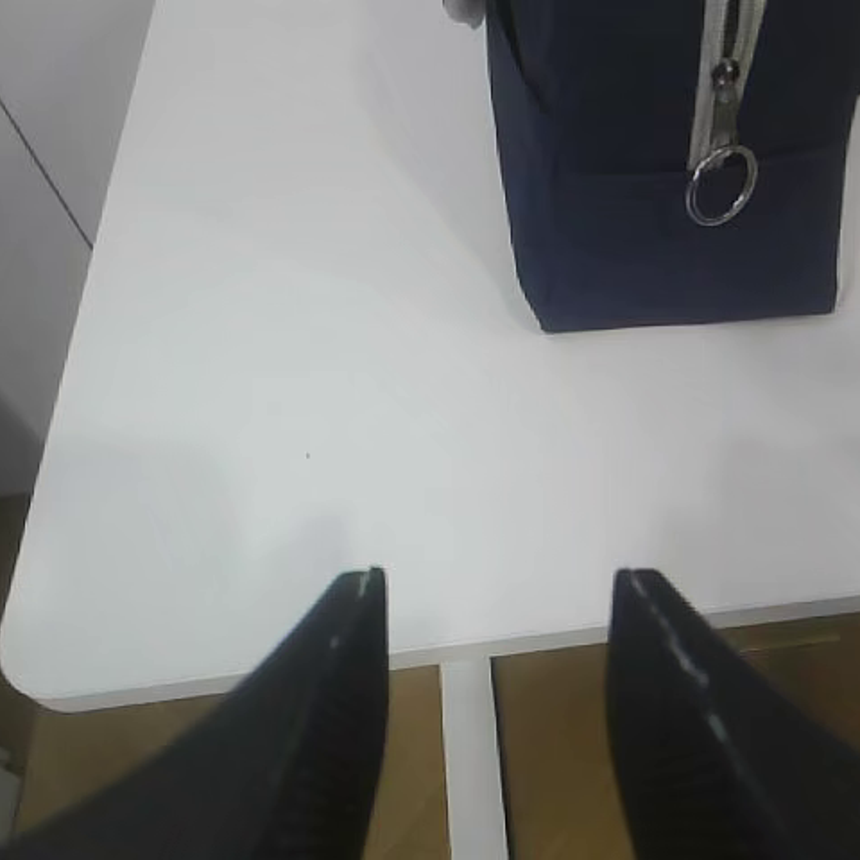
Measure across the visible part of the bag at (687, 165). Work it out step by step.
Real span ~ 15.4 cm
Edges: (500, 165), (844, 165)
Span in the image = 844 - 500 = 344 px
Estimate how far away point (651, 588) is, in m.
0.109
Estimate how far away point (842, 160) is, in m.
0.365
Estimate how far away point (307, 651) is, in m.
0.093
